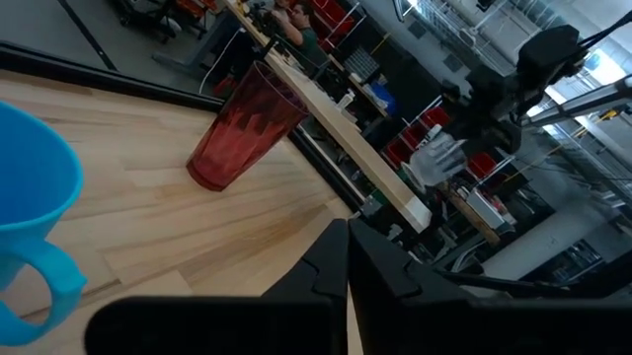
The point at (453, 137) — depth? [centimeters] 55.8 cm
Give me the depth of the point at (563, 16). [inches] 121.8 in
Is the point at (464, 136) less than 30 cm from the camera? no
